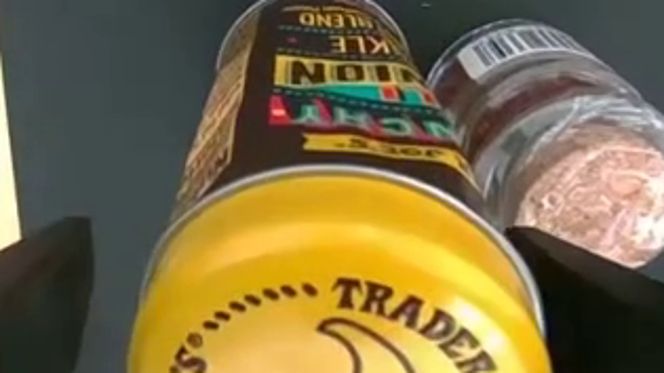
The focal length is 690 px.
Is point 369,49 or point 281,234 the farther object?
point 369,49

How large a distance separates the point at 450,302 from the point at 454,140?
3.6cm

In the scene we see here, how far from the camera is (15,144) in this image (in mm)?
178

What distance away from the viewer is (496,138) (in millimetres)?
135

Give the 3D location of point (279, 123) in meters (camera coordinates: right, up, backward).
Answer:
(-0.008, 0.009, -0.095)

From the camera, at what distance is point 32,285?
3.06 inches

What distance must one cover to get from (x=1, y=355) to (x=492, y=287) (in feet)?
0.172

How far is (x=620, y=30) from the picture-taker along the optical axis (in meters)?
0.174

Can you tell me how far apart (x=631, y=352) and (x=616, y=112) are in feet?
0.191

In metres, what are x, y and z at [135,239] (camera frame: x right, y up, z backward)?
(-0.057, -0.015, -0.195)

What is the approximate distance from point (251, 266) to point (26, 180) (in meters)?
0.136

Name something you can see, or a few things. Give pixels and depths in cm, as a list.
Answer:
- small pinkish-brown-lidded jar (570, 148): 12.8 cm

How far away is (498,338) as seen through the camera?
2.97 inches

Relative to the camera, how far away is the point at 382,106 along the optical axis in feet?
0.343

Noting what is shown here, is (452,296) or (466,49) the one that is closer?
(452,296)

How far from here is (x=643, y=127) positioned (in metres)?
0.128

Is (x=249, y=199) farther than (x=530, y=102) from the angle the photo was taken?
No

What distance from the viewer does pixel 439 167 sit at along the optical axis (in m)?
0.089
